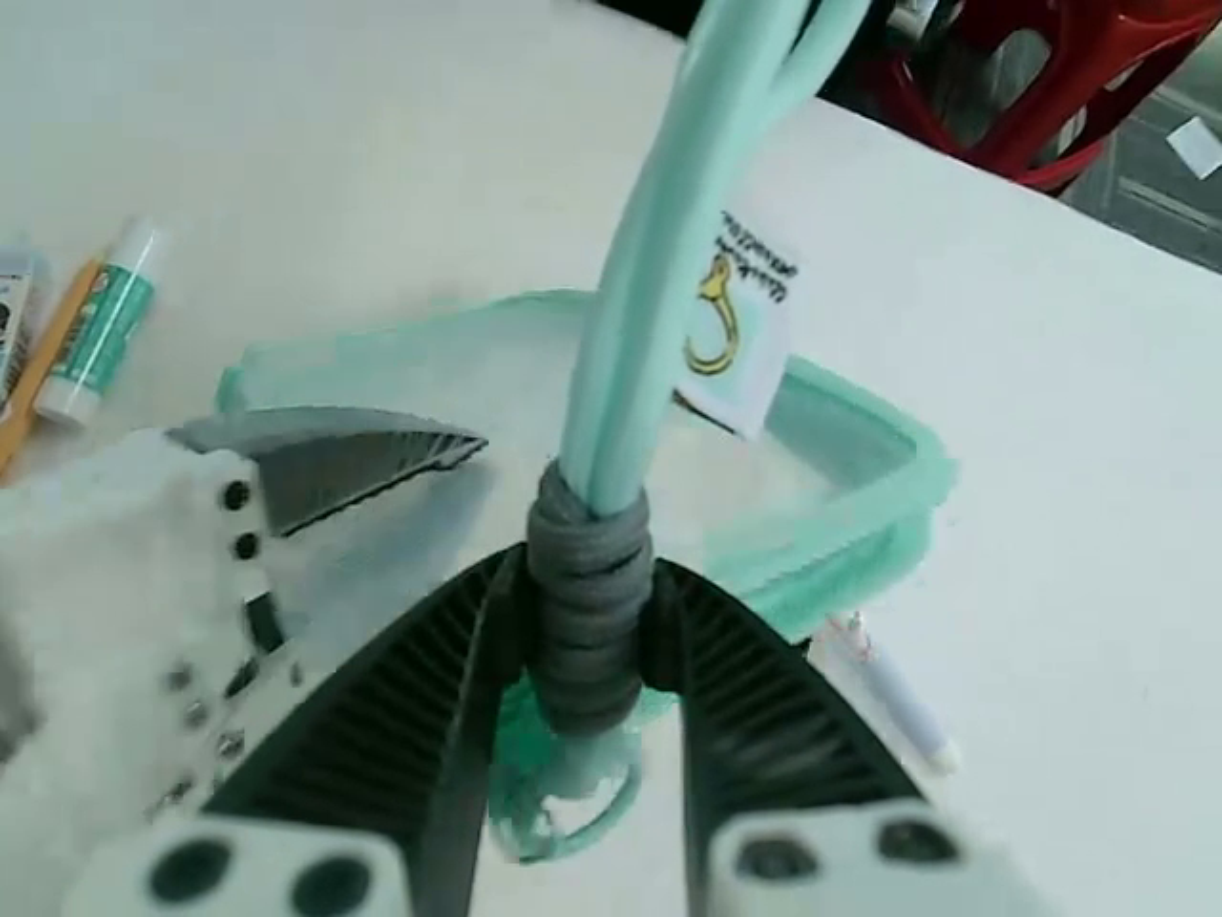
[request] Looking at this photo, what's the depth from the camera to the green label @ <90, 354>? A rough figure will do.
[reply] It's about 12 inches away.
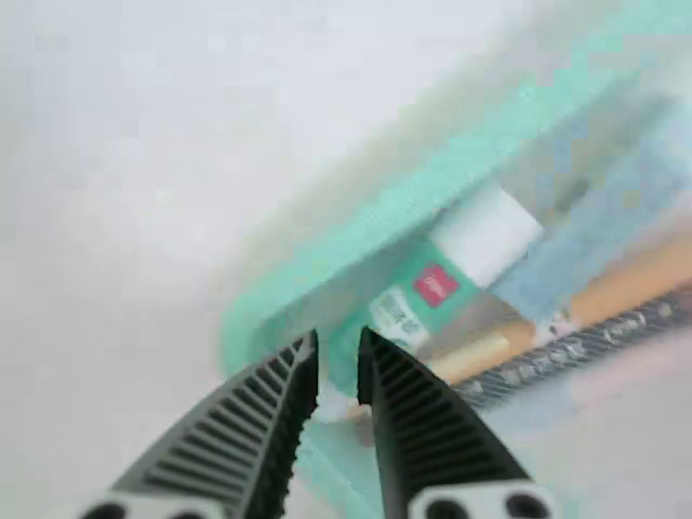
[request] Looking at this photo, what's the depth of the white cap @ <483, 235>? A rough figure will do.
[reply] It's about 5 inches away.
